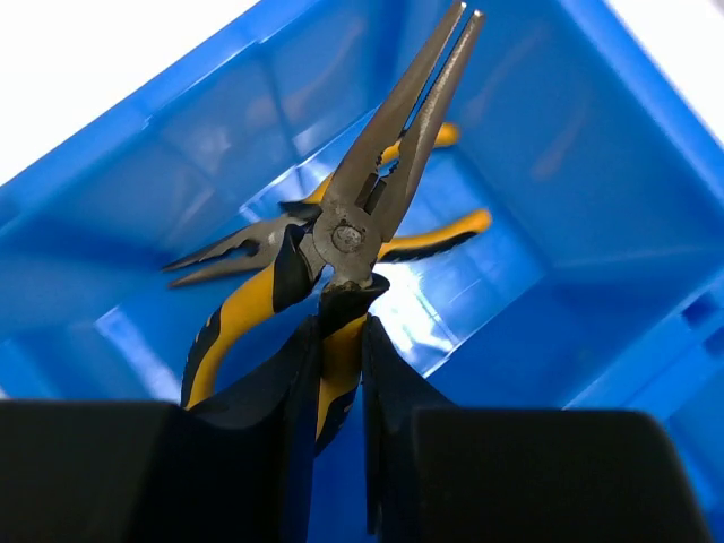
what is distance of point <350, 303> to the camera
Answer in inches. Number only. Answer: 4.8
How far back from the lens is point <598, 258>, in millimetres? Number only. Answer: 188
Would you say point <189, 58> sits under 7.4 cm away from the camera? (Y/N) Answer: N
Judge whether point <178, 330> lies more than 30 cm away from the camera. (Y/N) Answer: N
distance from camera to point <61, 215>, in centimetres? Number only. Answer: 13.1
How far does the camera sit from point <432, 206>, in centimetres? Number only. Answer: 22.8
